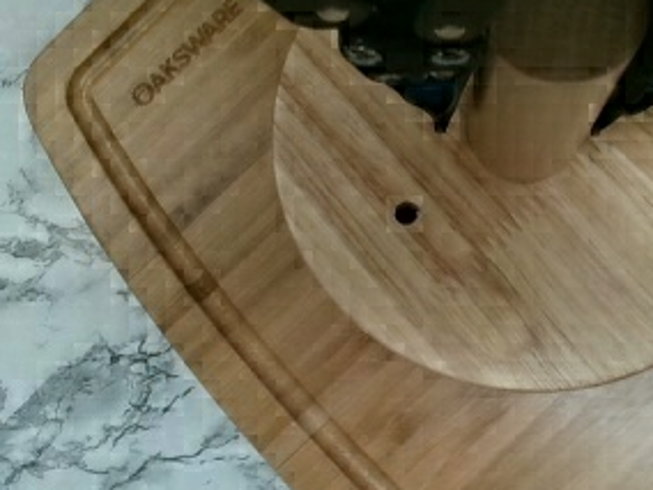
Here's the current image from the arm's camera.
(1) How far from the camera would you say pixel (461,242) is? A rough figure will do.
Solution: Looks like 7 inches.
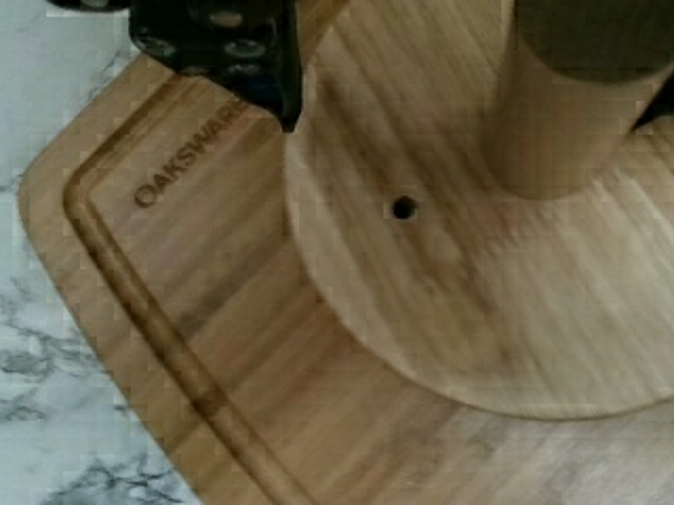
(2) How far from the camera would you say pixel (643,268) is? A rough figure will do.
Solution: Looks like 7 inches.
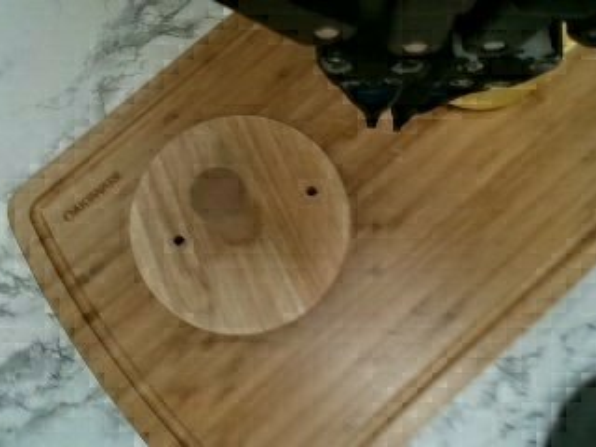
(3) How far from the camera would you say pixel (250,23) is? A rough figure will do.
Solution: Looks like 17 inches.
